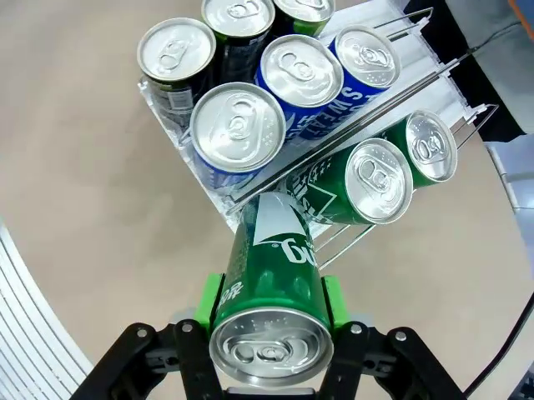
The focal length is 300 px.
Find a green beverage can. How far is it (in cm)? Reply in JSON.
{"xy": [269, 341], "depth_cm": 10.4}
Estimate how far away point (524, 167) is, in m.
1.534
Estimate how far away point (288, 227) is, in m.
0.153
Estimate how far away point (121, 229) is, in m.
0.277
